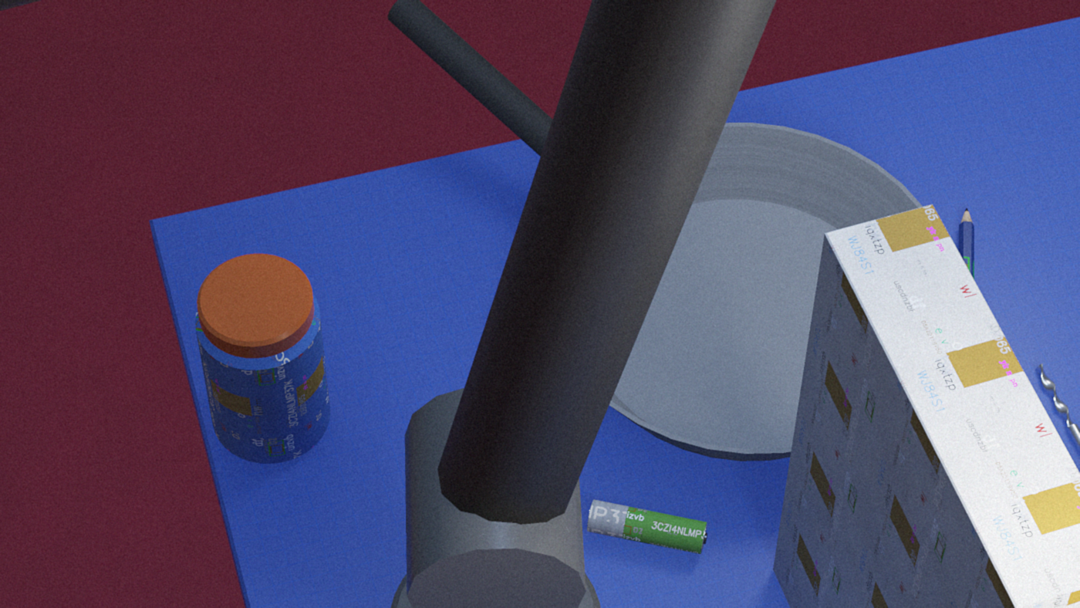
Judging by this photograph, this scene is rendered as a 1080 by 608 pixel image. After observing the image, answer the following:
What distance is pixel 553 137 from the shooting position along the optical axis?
104.1cm

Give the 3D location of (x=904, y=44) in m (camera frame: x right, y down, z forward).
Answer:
(0.373, -0.266, 2.622)

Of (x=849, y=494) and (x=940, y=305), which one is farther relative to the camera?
(x=849, y=494)

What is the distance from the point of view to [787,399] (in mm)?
1486

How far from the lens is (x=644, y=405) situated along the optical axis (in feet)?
4.867

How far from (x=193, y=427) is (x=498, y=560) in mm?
1155

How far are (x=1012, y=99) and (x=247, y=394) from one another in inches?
21.42

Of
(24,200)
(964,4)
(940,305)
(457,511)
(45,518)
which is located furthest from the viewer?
(964,4)

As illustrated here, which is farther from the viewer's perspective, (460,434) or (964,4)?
(964,4)

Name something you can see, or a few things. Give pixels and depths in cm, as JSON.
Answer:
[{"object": "battery", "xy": [647, 526], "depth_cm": 142.0}]

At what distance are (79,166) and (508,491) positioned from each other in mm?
1408

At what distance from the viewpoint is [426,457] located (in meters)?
1.262

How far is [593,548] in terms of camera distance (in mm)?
1431

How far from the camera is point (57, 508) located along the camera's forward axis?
7.505 ft

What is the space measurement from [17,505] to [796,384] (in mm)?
1016

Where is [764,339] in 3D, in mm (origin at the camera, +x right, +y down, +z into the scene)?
(133, 21, 1511)

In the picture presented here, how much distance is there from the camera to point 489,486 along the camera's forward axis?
1204 mm

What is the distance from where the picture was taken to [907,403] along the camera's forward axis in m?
1.127
